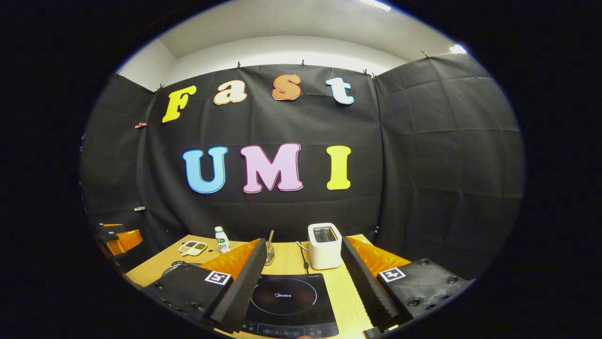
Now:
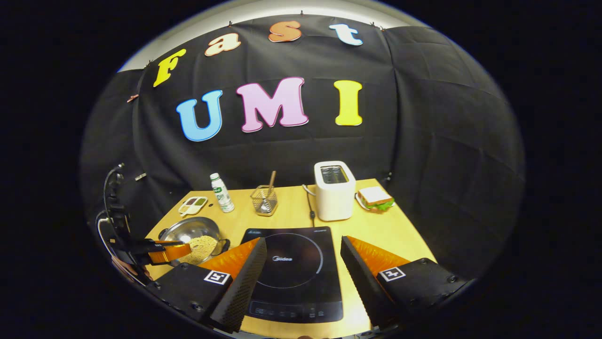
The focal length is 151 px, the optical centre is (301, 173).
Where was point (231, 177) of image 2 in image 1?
[231, 230]
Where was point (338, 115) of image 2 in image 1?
[329, 180]
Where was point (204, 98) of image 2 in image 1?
[210, 152]
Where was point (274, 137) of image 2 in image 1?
[272, 199]
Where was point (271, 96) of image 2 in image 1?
[271, 161]
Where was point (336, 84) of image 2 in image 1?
[328, 149]
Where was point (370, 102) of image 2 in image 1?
[358, 165]
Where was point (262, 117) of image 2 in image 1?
[262, 181]
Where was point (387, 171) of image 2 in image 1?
[374, 225]
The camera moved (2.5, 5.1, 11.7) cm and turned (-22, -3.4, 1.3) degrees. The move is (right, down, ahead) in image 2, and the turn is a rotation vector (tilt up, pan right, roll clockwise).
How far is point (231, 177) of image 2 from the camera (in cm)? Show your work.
Same point in image 1: (231, 230)
Lens distortion: too large to triangulate
Estimated depth ≈ 89.0 cm
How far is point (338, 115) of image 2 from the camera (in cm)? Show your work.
Same point in image 1: (329, 180)
Lens distortion: too large to triangulate
Estimated depth ≈ 77.0 cm
